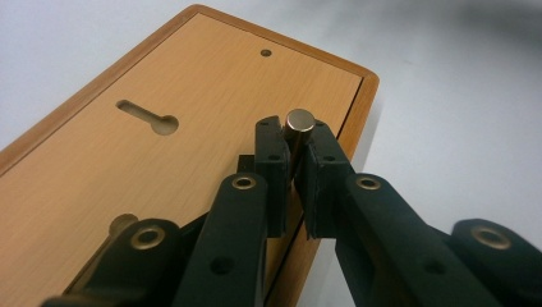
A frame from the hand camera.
the point at x=272, y=200 or the point at x=458, y=178 nearer to camera
The point at x=272, y=200
the point at x=31, y=218 or the point at x=73, y=22 nearer to camera
The point at x=31, y=218
the point at x=330, y=161 or the point at x=141, y=46 nearer to camera
The point at x=330, y=161
What's the 3D distance the point at x=272, y=200 to the point at x=31, y=218? Report lengths in cm. Round it. Don't use digits.
Eight centimetres
How far does the point at x=450, y=129 lie from the point of view of this shot? Report lengths in cm. Round it. Don't use digits.
Seventeen centimetres
how far is it the point at x=458, y=178 to the point at x=450, y=129
Report lengths in cm. Round it. Don't use digits.
Three centimetres
Can you measure the point at x=330, y=161 to the point at x=73, y=22? Report lengths in cm. Round it. Don't use digits.
Twenty centimetres
